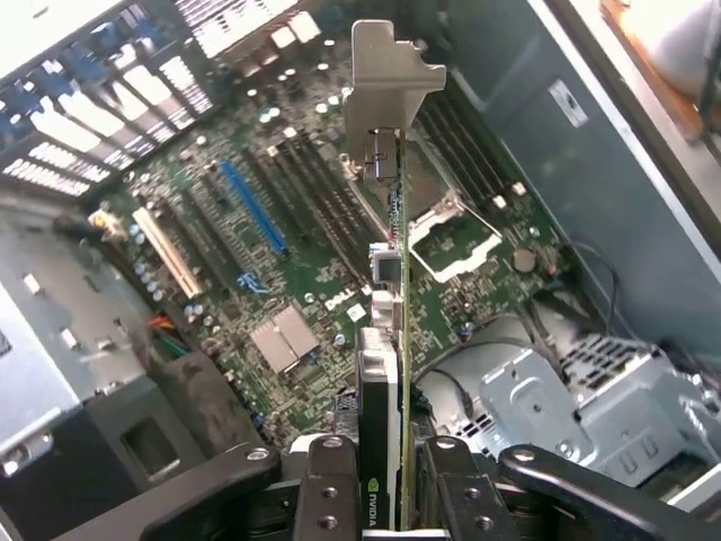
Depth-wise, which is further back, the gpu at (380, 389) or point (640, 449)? point (640, 449)
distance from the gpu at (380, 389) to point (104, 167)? 33.6 cm
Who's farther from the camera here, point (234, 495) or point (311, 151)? point (311, 151)
